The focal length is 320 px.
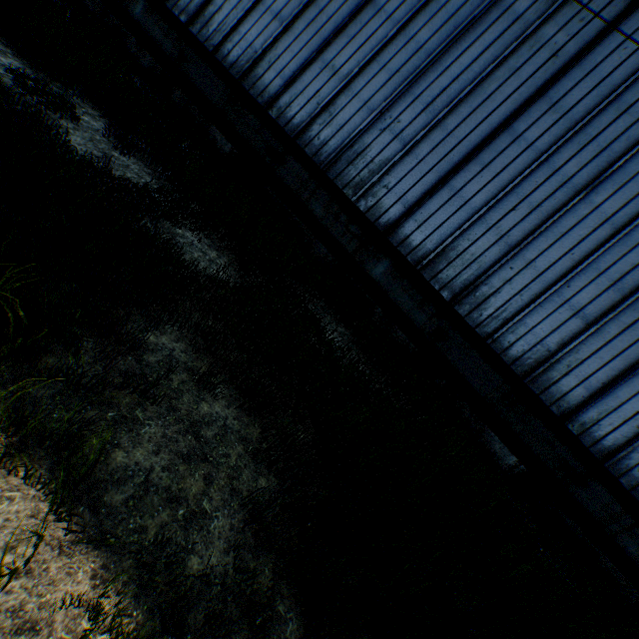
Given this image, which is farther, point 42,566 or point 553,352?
point 553,352

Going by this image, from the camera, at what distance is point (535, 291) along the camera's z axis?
895 centimetres

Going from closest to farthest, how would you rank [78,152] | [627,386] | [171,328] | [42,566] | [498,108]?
1. [42,566]
2. [171,328]
3. [78,152]
4. [627,386]
5. [498,108]

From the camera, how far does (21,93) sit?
474 centimetres

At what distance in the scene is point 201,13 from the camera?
36.1ft

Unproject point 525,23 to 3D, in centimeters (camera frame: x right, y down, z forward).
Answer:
(584, -839, 905)

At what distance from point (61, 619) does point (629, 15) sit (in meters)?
15.4

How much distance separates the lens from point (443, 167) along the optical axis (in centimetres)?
945

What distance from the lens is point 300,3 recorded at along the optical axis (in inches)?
407

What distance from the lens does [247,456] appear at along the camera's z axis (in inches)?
134

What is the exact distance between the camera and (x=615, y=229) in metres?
8.59

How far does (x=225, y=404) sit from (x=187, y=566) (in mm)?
1571

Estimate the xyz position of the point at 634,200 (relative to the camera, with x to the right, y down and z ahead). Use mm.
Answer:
(8396, -3180, 8516)

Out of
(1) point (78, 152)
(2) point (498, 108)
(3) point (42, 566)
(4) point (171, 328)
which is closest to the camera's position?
(3) point (42, 566)

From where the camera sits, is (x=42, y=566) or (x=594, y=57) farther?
(x=594, y=57)

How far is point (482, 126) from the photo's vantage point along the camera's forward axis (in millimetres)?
9250

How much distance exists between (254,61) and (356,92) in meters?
3.66

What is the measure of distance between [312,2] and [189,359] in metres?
12.5

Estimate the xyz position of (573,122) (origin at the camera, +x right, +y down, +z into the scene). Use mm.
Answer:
(7002, -5434, 8805)

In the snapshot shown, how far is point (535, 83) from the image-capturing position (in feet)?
29.5

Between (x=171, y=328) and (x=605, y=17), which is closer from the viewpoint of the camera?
(x=171, y=328)

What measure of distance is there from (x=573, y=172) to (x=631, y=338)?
4.76 meters

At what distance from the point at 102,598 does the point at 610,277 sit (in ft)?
38.3
